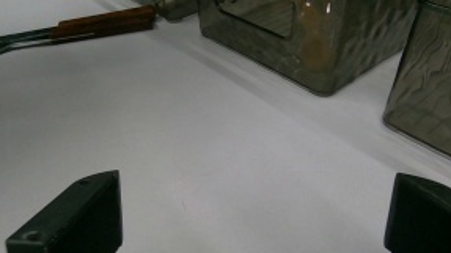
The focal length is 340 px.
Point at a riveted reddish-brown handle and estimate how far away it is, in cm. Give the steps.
Position in the image: (132, 19)
Edge pixels: (50, 33), (154, 16)
Size in pixels = sqrt((154 - 50)**2 + (33 - 16)**2) = 105 px
True size ~ 10.1 cm
Depth = focal length * true size / size in pixels = 340 * 10.1 / 105 = 32.7 cm
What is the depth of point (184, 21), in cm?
34.7
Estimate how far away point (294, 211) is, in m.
0.176
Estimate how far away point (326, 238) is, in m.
0.164
